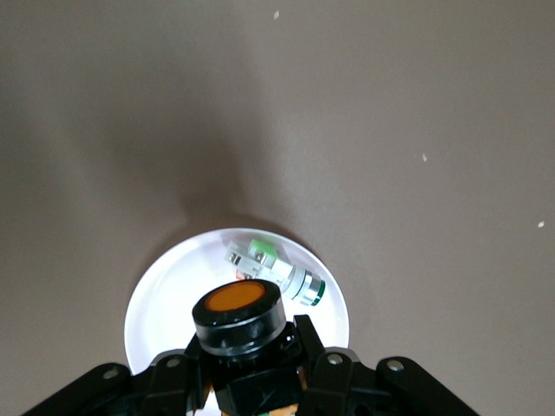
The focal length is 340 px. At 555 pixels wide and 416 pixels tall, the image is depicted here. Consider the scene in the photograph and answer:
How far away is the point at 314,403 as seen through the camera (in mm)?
86

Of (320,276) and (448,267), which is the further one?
(448,267)

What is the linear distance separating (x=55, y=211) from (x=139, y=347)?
0.130m

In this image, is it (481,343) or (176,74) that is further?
(481,343)

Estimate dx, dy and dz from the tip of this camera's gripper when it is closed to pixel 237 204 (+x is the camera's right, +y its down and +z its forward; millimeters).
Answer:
(-24, -64, 113)

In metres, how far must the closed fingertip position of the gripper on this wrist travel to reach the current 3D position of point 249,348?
0.051

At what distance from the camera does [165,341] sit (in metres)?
0.283

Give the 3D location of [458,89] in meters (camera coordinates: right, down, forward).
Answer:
(0.149, -0.100, 0.277)

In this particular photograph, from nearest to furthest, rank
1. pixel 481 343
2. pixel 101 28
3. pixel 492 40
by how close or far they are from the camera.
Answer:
1. pixel 101 28
2. pixel 492 40
3. pixel 481 343

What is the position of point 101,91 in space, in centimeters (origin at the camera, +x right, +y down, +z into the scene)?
(-13.8, -9.1, 25.7)

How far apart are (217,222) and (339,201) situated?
10.4 centimetres

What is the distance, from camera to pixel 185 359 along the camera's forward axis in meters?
0.118

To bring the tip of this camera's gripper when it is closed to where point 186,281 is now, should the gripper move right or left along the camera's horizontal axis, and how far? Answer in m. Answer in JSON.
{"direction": "left", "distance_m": 0.065}

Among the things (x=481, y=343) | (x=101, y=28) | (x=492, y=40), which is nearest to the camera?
(x=101, y=28)

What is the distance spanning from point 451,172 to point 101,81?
0.966ft

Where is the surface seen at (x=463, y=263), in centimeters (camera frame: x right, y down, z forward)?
(16.6, 4.8, 30.0)

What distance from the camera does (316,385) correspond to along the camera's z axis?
0.097 meters

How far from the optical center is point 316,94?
27.0 cm

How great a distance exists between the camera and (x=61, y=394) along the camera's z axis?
9.9 cm

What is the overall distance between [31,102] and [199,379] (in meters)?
0.253

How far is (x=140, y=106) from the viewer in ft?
0.855

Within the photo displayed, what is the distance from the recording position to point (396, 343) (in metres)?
0.307

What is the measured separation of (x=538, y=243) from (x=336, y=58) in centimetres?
24.6

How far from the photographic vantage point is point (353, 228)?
288mm

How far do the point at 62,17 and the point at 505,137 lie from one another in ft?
1.203

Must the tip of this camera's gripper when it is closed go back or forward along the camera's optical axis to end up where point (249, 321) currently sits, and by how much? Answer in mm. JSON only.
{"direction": "back", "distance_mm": 50}

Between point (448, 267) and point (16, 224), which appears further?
point (448, 267)
